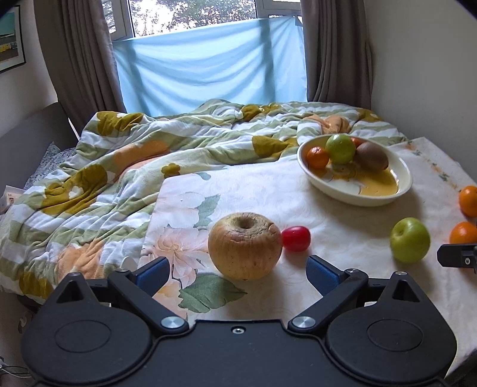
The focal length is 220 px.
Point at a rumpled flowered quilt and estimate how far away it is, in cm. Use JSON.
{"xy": [119, 166], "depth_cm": 76.6}
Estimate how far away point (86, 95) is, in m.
1.01
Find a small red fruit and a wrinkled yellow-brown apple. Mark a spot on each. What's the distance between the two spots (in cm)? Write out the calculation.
Small red fruit: pixel (296, 238), depth ≈ 22.8 cm
Wrinkled yellow-brown apple: pixel (245, 245), depth ≈ 18.4 cm
Difference across the image ≈ 5.5 cm
Depth difference = 22.8 - 18.4 = 4.4 cm
Straight-line distance = √(difference across the image² + depth difference²) = √(5.5² + 4.4²) = 7.0 cm
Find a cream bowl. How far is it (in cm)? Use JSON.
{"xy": [405, 181], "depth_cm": 26.7}
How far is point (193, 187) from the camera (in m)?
0.35
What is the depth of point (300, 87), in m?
1.38
